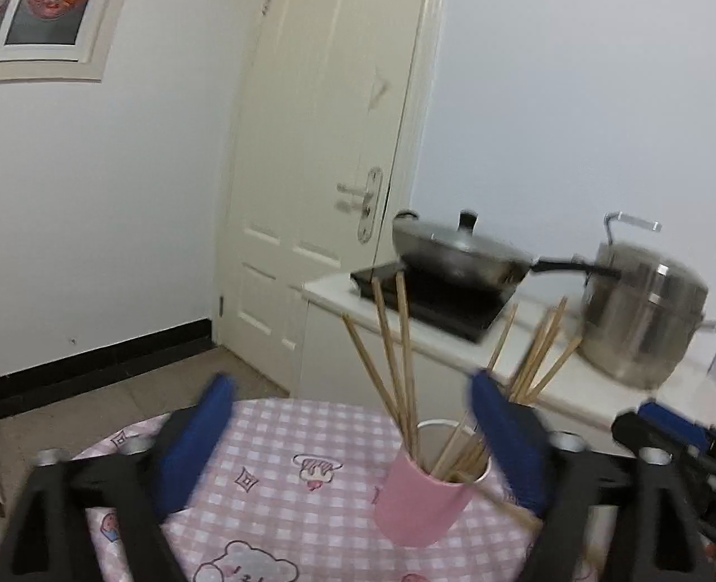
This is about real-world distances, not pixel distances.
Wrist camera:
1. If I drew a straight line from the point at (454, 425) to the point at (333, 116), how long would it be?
1123 mm
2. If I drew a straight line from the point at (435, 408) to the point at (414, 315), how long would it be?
168 mm
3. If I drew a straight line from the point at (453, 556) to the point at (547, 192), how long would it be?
854 mm
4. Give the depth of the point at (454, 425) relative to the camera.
296 mm
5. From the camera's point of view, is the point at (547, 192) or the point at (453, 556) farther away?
the point at (547, 192)
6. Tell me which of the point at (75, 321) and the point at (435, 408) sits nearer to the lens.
the point at (435, 408)
